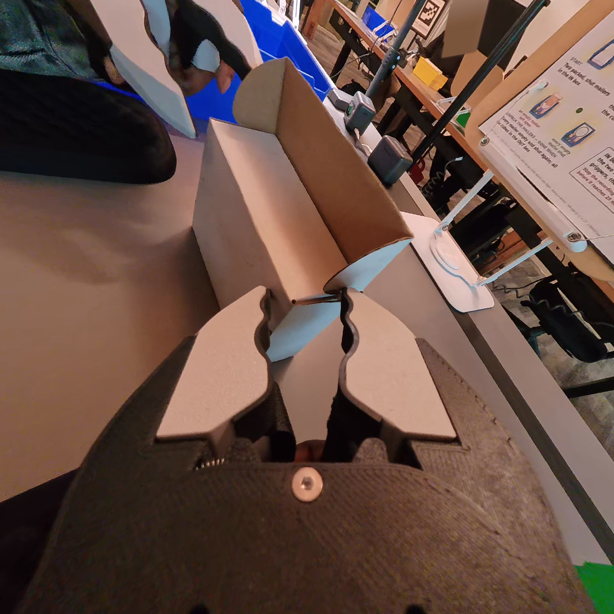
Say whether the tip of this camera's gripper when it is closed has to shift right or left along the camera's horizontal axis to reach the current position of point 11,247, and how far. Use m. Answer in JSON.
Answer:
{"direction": "left", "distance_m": 0.202}

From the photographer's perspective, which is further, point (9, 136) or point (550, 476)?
point (550, 476)

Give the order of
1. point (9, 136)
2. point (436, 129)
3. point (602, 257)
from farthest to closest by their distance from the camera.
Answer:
point (436, 129) → point (602, 257) → point (9, 136)

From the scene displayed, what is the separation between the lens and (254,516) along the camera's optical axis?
0.149ft

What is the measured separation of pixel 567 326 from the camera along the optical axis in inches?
55.03

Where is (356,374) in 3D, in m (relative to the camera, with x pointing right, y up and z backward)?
(0.015, -0.021, -0.079)

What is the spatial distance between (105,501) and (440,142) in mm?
2112

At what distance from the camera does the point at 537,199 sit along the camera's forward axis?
347 mm

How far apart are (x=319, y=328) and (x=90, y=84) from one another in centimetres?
33.9

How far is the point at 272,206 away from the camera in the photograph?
15.8 centimetres

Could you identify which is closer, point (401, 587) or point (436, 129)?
point (401, 587)

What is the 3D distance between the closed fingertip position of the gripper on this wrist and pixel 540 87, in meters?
0.494

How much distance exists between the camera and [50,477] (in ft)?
0.437

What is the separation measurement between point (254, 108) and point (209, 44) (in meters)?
0.066

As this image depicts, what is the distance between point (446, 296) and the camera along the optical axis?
0.423 metres

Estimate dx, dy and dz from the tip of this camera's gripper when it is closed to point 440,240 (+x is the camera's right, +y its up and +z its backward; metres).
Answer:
(0.270, 0.126, -0.375)

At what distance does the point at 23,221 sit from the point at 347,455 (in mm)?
300

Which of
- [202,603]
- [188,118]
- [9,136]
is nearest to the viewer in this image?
[202,603]

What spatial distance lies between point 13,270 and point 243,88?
0.194 meters

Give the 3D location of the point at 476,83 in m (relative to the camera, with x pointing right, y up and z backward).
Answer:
(0.791, 1.045, -1.204)

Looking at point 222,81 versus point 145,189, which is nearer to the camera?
point 222,81

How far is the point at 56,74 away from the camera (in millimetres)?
236

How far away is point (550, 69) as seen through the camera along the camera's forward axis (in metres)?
0.356

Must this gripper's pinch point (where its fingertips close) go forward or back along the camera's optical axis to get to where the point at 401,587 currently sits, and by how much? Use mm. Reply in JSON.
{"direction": "back", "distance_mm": 106}

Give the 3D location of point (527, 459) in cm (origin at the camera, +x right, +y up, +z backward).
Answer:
(27.1, -18.8, -31.7)

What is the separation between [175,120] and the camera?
0.162 meters

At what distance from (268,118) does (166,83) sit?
67mm
